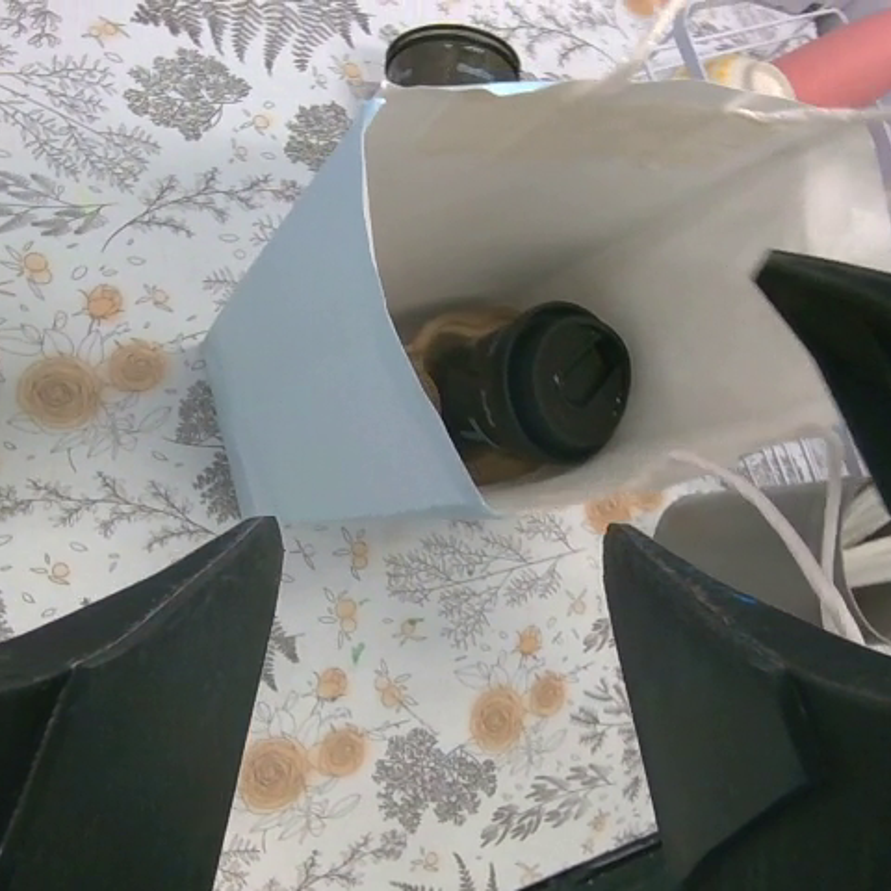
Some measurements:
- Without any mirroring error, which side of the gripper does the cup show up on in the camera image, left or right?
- Right.
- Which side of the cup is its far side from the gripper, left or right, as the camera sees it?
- Right.
